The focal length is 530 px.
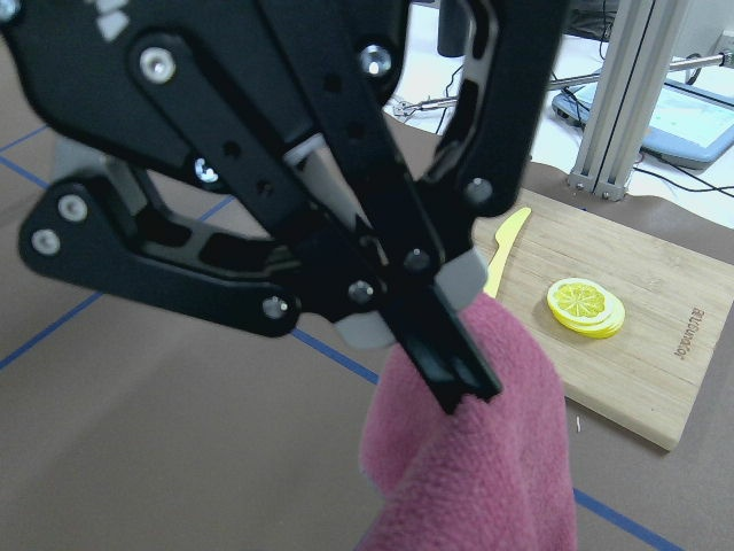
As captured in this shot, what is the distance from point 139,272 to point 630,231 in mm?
603

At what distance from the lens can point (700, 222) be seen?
2.048 ft

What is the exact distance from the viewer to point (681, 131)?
2.953ft

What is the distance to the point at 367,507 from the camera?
1.364 ft

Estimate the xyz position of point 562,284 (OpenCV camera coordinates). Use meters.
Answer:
(0.192, 0.010, 0.526)

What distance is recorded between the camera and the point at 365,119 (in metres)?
0.101

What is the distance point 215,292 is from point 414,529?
0.252ft

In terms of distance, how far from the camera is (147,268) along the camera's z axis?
4.50 inches

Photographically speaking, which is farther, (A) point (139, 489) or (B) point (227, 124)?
(A) point (139, 489)

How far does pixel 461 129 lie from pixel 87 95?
7.4 cm

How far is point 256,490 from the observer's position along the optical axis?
430 mm

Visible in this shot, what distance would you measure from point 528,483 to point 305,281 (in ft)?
0.370

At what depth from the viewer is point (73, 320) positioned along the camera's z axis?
0.569 m

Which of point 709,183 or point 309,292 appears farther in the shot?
point 709,183

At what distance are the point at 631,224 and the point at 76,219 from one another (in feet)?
2.097

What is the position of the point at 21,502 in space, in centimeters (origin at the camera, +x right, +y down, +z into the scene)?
(-28.5, 18.7, 43.3)

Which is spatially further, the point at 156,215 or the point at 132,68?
the point at 156,215

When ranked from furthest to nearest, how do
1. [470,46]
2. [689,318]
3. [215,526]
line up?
1. [689,318]
2. [215,526]
3. [470,46]

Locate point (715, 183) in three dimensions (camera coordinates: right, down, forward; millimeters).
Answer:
(546, -143, 834)

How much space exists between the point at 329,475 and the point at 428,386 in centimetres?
32.4

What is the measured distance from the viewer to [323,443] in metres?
0.456

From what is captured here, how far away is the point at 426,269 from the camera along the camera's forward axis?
0.395 feet

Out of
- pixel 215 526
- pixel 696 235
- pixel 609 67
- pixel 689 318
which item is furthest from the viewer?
pixel 696 235
